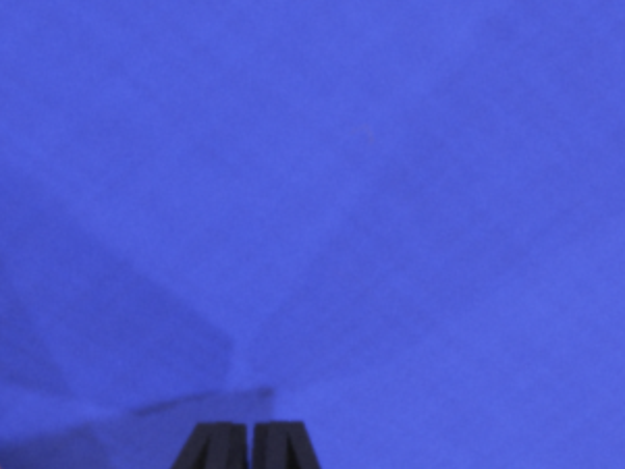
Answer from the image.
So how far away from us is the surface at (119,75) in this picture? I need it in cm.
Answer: 10.9
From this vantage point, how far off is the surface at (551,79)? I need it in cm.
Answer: 11.9
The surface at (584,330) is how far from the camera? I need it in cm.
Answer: 14.2
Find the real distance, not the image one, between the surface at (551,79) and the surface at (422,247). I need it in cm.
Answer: 2.2
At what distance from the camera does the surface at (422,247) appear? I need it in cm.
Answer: 12.9
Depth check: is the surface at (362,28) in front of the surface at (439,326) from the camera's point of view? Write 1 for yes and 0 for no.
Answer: 1
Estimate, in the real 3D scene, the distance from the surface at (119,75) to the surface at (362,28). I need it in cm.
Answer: 2.1
